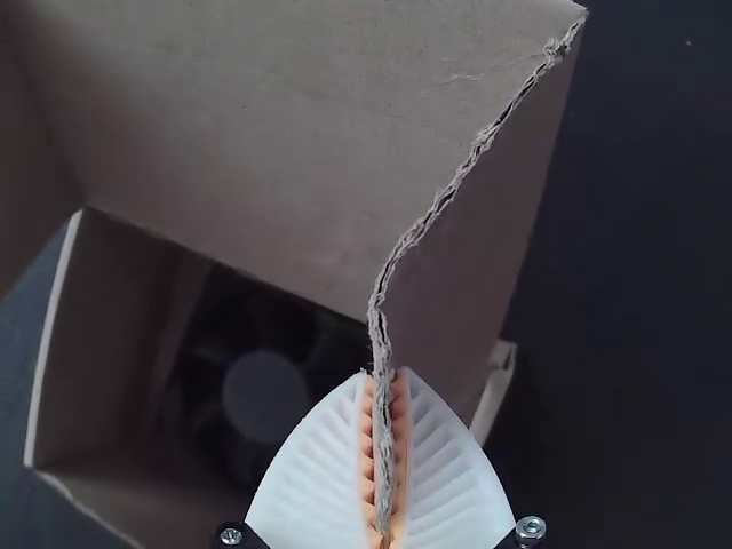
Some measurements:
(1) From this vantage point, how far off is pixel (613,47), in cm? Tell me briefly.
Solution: Pixel (613,47) is at a depth of 26.4 cm.
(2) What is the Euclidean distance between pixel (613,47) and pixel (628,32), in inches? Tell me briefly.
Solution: The segment joining pixel (613,47) and pixel (628,32) has a length of 0.5 in.
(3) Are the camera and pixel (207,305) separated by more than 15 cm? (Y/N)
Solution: Y
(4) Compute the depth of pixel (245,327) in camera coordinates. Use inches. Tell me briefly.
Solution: The distance between the lens and pixel (245,327) is 11.0 in.
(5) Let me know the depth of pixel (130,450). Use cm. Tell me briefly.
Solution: Pixel (130,450) appears at a camera distance of 28.2 cm.
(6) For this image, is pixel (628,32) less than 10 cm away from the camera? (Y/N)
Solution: N
